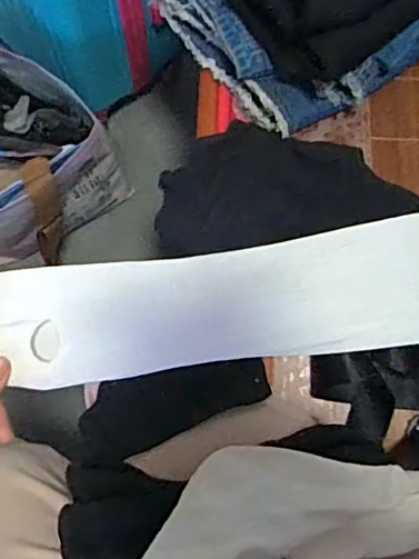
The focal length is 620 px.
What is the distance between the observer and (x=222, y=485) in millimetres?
463

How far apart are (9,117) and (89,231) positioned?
11.93 inches

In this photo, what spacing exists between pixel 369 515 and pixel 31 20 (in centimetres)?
83.7

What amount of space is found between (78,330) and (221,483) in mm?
166

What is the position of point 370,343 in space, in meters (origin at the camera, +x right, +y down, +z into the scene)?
(0.108, 0.043, 0.422)

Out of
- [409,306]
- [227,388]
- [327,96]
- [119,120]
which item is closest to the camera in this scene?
[409,306]

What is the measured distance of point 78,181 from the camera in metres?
0.968

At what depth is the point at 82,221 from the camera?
1.093 meters

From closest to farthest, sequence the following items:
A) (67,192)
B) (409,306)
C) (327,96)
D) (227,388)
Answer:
1. (409,306)
2. (227,388)
3. (327,96)
4. (67,192)

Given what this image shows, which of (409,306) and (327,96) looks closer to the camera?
(409,306)

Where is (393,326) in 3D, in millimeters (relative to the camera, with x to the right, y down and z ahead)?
(124, 31, 422)

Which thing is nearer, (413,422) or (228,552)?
(228,552)

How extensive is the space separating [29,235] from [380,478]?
2.235ft

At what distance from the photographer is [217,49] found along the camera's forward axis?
2.298ft

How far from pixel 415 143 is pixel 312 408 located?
1.014 ft

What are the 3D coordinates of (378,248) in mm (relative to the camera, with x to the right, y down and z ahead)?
(115, -22, 425)

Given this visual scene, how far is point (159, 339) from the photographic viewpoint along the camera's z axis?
0.399 metres

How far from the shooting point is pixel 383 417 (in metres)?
0.619

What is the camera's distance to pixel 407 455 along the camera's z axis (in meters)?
0.617

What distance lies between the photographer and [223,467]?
47.5 centimetres

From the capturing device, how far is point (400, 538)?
0.477 meters

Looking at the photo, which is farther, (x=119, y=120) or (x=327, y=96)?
(x=119, y=120)

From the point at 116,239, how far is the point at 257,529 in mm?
779
